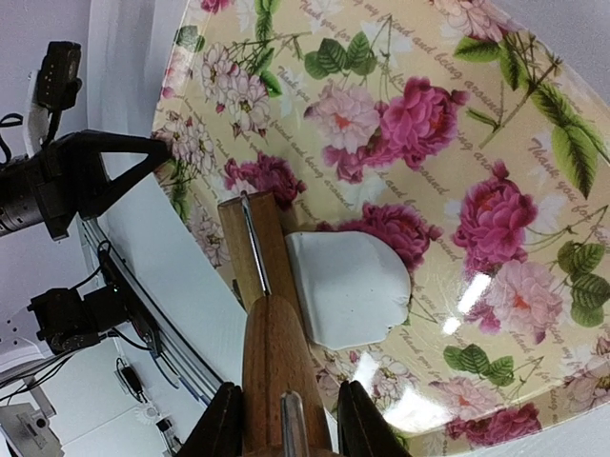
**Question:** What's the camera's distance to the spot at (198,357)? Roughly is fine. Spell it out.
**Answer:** Thirty-four centimetres.

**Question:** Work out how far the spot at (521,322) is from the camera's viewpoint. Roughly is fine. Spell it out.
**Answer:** Ten centimetres.

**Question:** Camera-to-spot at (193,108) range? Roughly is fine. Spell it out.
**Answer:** Nineteen centimetres.

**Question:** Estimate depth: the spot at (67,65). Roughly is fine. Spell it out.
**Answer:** Eighteen centimetres.

